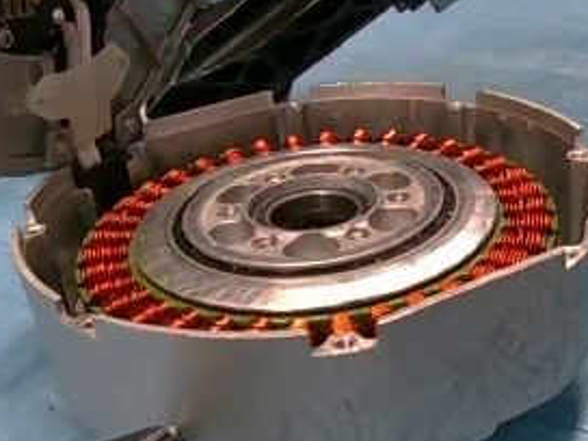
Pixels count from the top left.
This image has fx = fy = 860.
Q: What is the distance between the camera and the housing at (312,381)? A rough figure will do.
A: ~0.09 metres
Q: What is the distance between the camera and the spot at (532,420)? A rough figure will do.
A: ~0.12 metres
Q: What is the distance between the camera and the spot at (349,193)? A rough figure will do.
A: ~0.14 metres
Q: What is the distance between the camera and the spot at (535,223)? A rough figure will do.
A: ~0.12 metres
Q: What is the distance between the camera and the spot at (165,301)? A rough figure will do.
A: ~0.12 metres
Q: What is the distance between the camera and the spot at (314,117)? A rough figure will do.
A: ~0.16 metres
